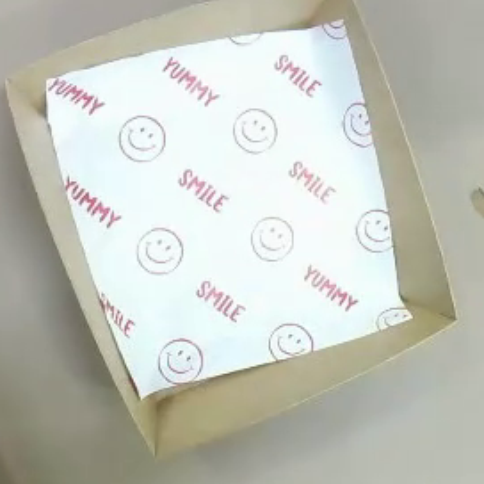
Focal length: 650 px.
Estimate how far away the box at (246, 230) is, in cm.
23.9
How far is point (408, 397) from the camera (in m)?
0.285
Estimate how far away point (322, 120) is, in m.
0.247
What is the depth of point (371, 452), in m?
0.283
